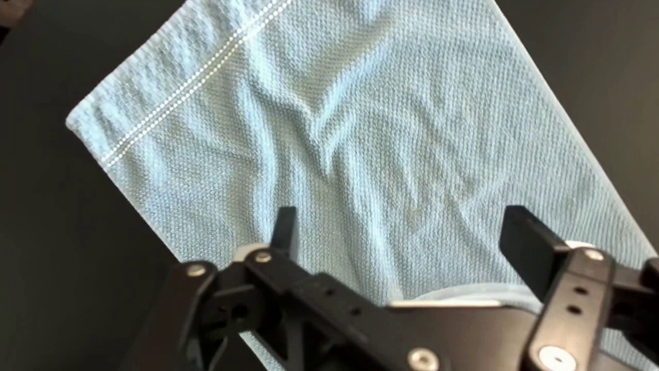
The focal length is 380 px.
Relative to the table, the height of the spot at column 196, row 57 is 0 cm.
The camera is 39 cm above the table.
